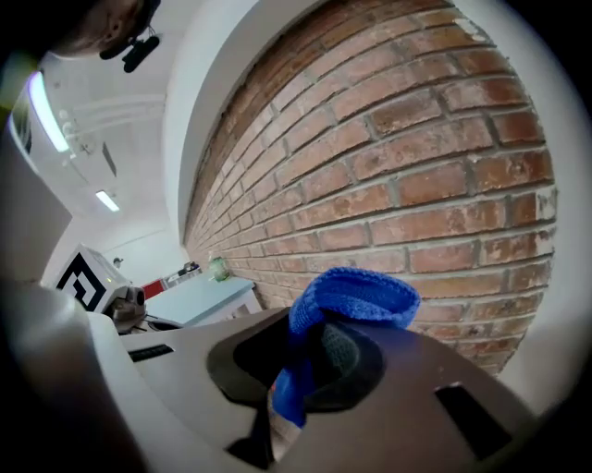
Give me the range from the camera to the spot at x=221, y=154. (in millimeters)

500

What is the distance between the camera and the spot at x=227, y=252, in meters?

0.794

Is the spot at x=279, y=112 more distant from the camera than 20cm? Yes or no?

yes

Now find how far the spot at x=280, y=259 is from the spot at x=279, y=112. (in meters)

0.413

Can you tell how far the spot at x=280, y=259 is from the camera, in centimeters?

44.7

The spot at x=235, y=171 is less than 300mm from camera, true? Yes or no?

no

